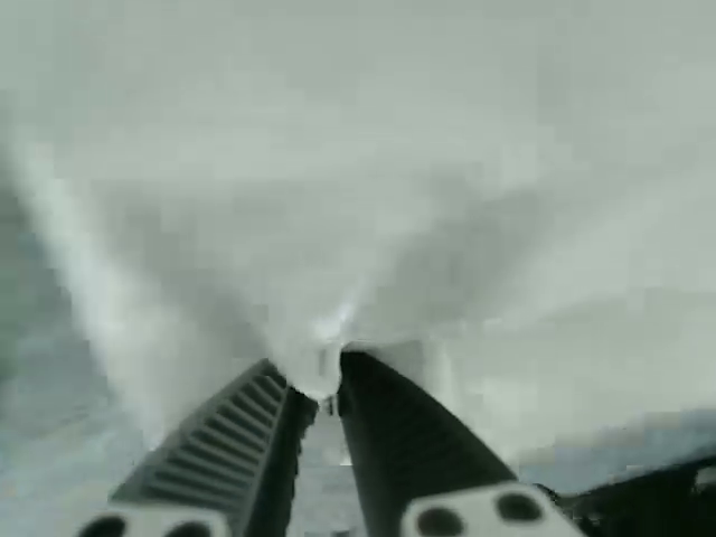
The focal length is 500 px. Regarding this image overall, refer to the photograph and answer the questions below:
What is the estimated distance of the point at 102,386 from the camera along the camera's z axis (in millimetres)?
126

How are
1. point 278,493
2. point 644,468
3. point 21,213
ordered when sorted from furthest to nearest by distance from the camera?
point 644,468 → point 278,493 → point 21,213

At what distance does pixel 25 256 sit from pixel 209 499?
0.055 metres

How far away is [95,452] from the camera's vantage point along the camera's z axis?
0.146m

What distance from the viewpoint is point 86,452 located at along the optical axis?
0.477ft

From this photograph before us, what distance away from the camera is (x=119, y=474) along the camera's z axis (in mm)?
159

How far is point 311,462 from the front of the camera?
6.79 inches

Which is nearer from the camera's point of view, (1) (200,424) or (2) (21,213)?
(2) (21,213)

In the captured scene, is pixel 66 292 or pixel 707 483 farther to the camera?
pixel 707 483

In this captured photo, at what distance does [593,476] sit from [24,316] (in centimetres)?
23.4

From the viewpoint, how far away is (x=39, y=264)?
0.300 ft

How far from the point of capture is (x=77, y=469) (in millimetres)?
152

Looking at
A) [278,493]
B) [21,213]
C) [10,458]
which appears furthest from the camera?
[10,458]

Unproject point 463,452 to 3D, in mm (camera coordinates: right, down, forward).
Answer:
(22, 38, 106)

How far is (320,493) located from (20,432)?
0.099 meters

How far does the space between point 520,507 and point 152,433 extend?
0.110m

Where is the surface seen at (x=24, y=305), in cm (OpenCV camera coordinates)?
(-6.5, 0.7, 9.9)

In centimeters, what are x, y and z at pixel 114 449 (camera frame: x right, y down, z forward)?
(-6.9, 5.1, 14.6)

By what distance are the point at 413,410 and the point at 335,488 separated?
78mm

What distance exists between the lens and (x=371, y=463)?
10.7 centimetres

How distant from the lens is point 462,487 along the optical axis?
97 millimetres

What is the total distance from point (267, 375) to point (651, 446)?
6.93 inches
